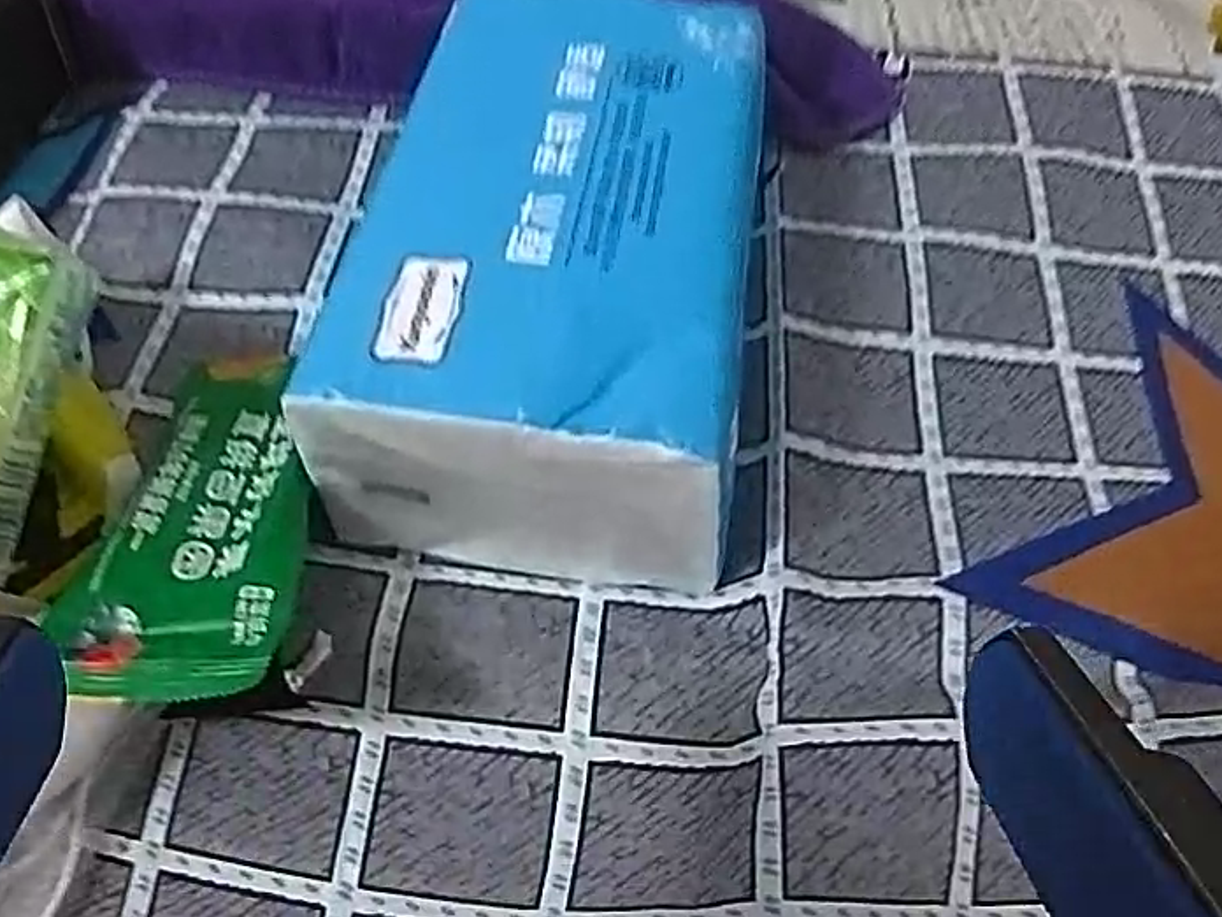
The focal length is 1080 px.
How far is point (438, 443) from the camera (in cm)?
20.8
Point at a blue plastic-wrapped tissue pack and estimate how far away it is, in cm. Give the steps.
Position in the image: (560, 269)
Endpoints: (328, 282), (759, 291)
Apparent size = √((759 − 328)² + (291 − 282)²) = 431 px
Actual size ≈ 9.1 cm
Depth = focal length × actual size ÷ apparent size = 1080 × 9.1 ÷ 431 = 22.8 cm
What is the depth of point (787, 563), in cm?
22.8
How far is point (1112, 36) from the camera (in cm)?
37.3
